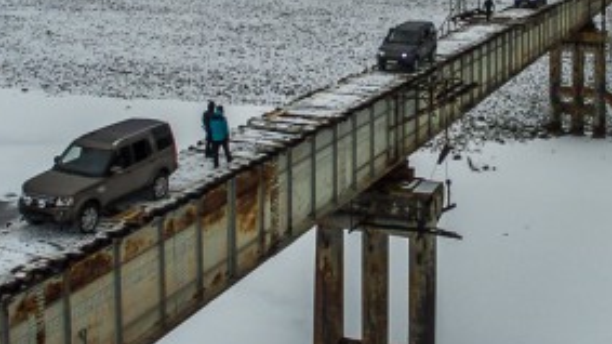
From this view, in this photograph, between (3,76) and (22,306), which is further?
(3,76)

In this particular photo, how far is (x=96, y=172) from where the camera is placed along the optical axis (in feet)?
44.7

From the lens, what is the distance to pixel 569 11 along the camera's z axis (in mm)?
39216

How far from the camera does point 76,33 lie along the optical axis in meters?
65.6

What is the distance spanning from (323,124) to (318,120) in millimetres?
697

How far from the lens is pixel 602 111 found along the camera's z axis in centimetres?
3798

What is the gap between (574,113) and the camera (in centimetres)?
3855

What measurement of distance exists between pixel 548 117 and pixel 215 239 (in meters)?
30.2

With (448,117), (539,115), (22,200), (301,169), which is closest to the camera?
(22,200)

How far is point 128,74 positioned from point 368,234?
3377 centimetres

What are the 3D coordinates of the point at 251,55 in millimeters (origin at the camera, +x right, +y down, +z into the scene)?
(-3205, -7074, 55979)

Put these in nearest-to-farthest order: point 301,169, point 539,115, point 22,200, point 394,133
point 22,200 < point 301,169 < point 394,133 < point 539,115

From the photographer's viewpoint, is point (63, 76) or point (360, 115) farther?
point (63, 76)

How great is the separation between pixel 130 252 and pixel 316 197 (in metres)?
5.06

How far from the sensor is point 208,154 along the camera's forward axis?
629 inches

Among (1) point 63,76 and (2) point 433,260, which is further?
(1) point 63,76

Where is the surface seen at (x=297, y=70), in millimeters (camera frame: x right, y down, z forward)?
(-444, -5596, 50634)

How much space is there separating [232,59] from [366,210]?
37033mm

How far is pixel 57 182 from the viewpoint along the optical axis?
13104mm

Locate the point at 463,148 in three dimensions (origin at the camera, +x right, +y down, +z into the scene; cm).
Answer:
(627, -93, 3601)

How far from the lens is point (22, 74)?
167 feet

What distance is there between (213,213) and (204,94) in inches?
1239

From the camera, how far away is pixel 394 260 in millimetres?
26232
